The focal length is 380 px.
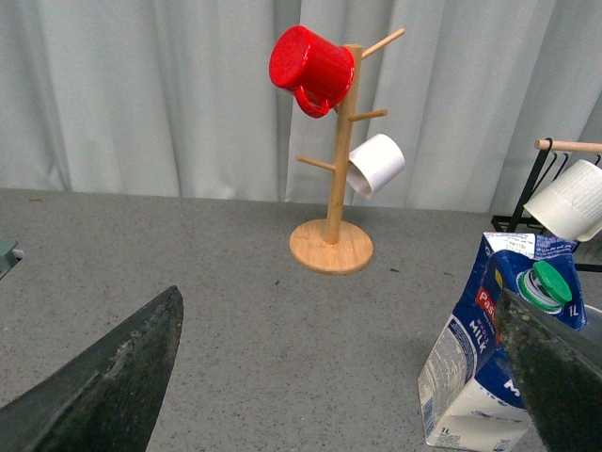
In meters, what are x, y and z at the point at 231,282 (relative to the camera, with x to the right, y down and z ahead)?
(-0.094, 0.070, 0.514)

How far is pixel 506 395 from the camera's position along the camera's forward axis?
0.263 metres

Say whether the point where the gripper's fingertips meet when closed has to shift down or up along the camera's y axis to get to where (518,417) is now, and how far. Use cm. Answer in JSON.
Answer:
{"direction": "down", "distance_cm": 11.9}

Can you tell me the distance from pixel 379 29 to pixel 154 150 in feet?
1.362

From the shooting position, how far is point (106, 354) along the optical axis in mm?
72

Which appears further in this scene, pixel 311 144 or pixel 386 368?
pixel 311 144

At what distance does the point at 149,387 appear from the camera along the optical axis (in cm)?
8.2

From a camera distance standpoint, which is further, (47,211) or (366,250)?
(47,211)

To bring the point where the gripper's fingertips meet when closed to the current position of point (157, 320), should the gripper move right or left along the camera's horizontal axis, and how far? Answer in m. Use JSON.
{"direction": "left", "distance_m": 0.042}

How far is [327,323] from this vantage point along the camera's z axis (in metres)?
0.462

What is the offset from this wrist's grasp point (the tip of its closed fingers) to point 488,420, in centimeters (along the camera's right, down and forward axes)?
(14.1, 13.3, 19.7)

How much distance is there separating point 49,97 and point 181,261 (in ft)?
1.194

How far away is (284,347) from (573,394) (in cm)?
37.6

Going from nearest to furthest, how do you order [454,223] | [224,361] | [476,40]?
1. [224,361]
2. [476,40]
3. [454,223]

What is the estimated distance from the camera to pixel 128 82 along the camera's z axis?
587 millimetres

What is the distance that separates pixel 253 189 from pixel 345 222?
18.3cm

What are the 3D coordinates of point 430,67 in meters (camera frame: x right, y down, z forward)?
(0.197, -0.250, 0.567)

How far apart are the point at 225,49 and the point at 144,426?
0.577m

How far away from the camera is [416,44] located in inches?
21.50

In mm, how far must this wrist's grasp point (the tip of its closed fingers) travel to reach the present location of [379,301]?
415

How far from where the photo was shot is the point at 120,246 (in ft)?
1.863

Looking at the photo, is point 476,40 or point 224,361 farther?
point 476,40

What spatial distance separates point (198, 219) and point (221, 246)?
90 millimetres

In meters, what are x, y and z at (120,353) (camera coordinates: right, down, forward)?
(-0.035, 0.023, 0.072)

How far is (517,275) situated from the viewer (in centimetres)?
25.8

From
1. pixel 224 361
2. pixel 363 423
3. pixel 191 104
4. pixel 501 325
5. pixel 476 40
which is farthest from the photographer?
pixel 191 104

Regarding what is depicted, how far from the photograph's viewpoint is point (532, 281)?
0.811ft
